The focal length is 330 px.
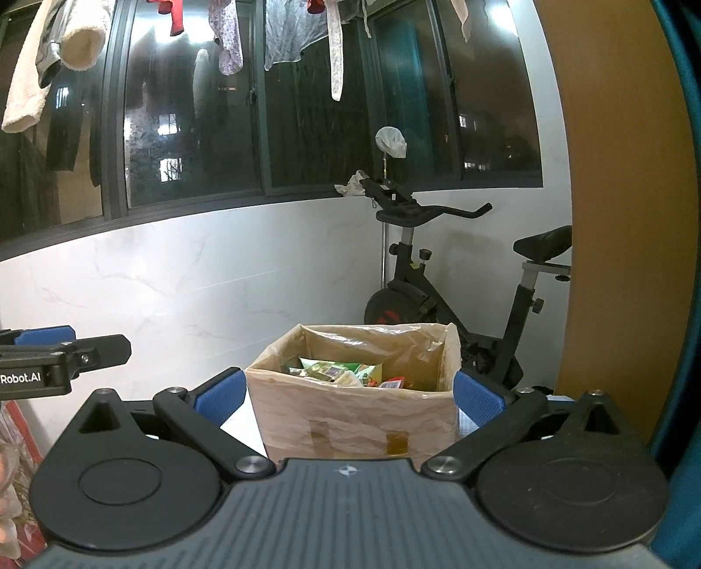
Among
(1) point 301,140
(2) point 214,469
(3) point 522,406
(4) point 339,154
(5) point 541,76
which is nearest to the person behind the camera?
(2) point 214,469

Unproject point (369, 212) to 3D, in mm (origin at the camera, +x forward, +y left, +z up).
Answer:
(1747, -100, 423)

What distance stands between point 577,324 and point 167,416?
0.773 metres

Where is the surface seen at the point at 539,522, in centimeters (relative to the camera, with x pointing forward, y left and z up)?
(3.5, -3.0, -3.7)

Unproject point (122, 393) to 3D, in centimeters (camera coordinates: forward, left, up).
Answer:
(102.2, 91.3, -41.4)

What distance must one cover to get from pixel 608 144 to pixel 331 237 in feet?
4.280

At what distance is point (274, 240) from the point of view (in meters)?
1.409

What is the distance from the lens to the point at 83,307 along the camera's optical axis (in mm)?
914

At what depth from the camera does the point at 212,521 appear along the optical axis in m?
0.038

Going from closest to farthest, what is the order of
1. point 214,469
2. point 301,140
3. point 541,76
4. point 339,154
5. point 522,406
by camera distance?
point 214,469
point 522,406
point 541,76
point 301,140
point 339,154

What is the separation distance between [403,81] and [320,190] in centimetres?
85.7

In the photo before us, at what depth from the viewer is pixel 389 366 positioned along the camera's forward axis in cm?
56.0

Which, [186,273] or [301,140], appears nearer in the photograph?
[186,273]

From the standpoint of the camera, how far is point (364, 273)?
1761 millimetres

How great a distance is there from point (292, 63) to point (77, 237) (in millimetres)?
1348

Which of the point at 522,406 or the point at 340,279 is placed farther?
the point at 340,279

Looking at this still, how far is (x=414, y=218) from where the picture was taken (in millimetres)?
1143

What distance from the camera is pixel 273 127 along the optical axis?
4.679ft

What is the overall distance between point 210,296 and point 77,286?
0.568m

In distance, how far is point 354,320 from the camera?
175.3 cm

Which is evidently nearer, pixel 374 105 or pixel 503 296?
pixel 503 296

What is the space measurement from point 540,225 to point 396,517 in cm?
135.9

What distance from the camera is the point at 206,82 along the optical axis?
119.1cm
